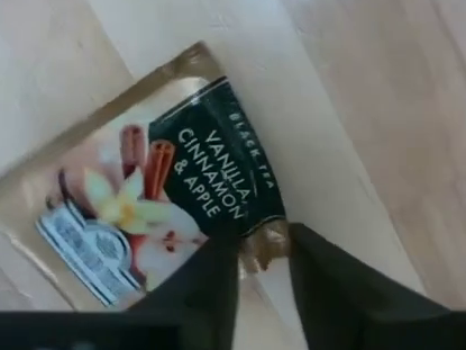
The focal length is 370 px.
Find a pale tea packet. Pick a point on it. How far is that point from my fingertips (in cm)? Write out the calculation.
Where the fingertips would meet: at (263, 234), depth ~ 10.9 cm
Pale tea packet: at (148, 187), depth ~ 10.0 cm
Ahead = object depth - fingertip depth = 10.0 - 10.9 = -0.9 cm
Right of the fingertips ~ -3.2 cm
Down from the fingertips ~ -1.4 cm
Straight-line distance = sqrt(ahead**2 + right**2 + down**2) = sqrt((-0.9)**2 + (-3.2)**2 + (-1.4)**2) = 3.6 cm
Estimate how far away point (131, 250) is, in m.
0.105
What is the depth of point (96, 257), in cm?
10.7
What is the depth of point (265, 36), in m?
0.095
